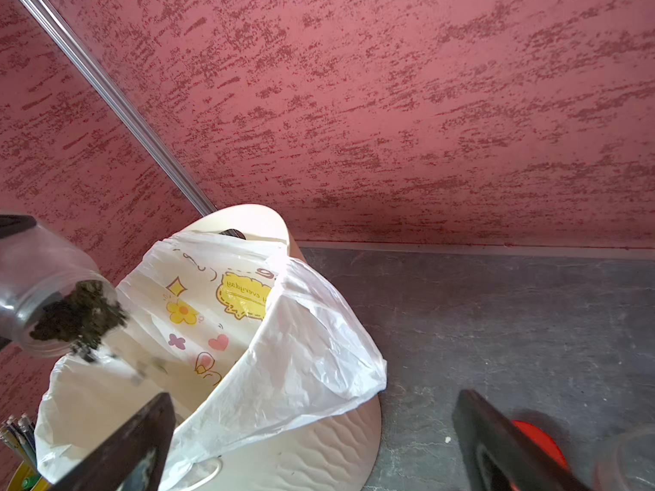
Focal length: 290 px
Relative to my gripper, is the printed white bag at x=282, y=352 on the left or the right? Answer in a sentence. Answer: Aligning the TCP with the printed white bag at x=282, y=352 requires a shift to the left.
What is the distance between the camera and the printed white bag at x=282, y=352? Answer in a sentence. Answer: The distance from the camera to the printed white bag at x=282, y=352 is 188 millimeters.
